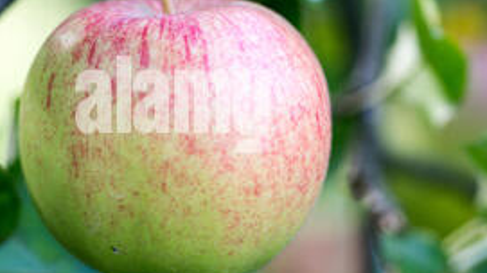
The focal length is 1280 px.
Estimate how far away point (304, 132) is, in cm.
30.8
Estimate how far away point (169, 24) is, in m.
0.304
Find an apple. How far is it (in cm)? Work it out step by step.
Pixel: (175, 135)
Edge pixels: (20, 142), (329, 132)
Apparent size = sqrt((329 - 20)^2 + (142 - 132)^2) = 309 px
True size ≈ 7.3 cm
Depth = focal length * true size / apparent size = 1280 * 7.3 / 309 = 30.2 cm
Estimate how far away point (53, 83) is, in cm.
30.7
